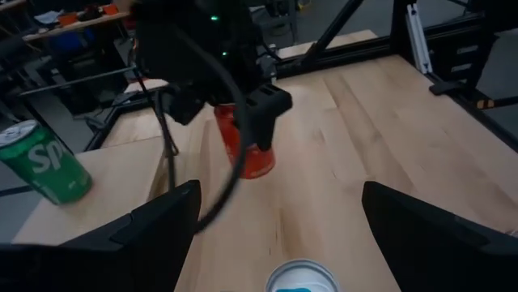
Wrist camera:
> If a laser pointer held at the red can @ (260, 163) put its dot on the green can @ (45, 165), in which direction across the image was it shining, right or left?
left
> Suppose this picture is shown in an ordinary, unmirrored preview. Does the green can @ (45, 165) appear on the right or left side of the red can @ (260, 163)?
left
